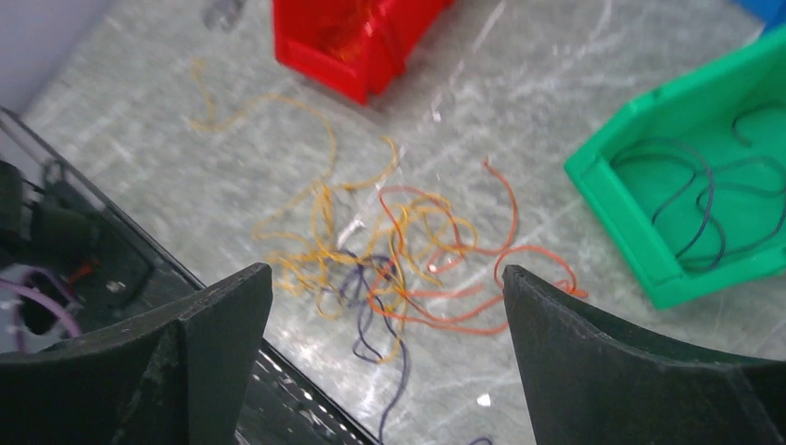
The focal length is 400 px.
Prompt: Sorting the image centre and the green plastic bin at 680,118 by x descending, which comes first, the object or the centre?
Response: The object.

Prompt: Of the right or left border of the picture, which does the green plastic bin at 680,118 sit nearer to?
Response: Right.

